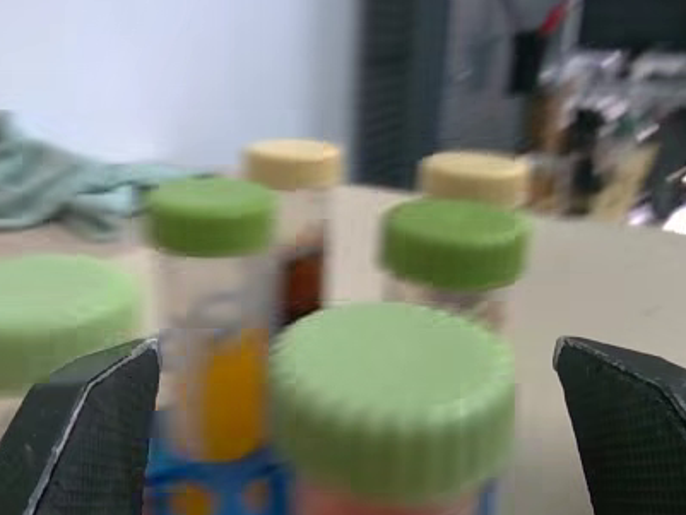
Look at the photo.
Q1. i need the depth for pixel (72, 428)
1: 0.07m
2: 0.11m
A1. 1

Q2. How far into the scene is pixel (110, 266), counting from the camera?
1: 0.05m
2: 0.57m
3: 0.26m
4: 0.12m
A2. 4

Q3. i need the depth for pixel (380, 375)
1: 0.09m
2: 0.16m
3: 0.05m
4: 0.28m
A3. 1

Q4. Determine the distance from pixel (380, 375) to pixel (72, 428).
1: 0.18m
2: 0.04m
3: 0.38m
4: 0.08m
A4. 2

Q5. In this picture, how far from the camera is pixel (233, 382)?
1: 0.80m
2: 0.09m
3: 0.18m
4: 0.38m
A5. 3

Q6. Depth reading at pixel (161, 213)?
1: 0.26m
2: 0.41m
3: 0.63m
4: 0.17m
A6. 4

